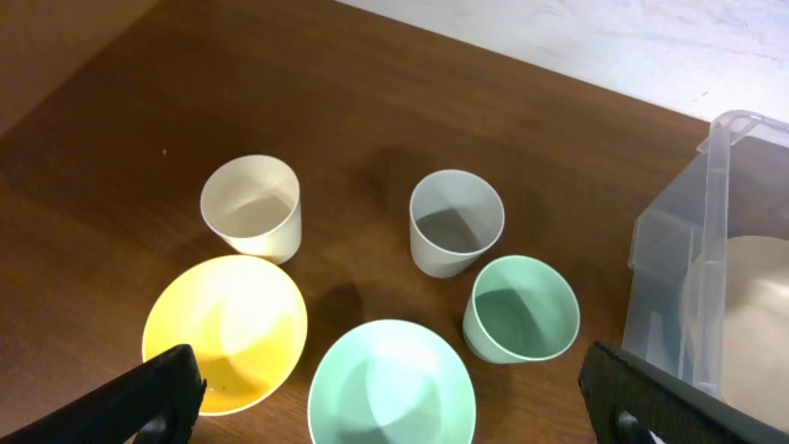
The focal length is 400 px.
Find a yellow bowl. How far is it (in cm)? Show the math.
Position in the image: (228, 310)
Edge pixels: (175, 280), (282, 380)
Span in pixels = √((282 − 175)² + (380 − 280)²) = 146 px
Physical span ≈ 11.8 cm
Depth = focal length × physical span / span in pixels = 400 × 11.8 / 146 = 32.3 cm
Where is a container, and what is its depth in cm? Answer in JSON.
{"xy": [724, 201], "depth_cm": 26.2}
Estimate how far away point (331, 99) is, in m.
0.487
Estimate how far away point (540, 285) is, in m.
0.319
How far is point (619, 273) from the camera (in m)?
0.396
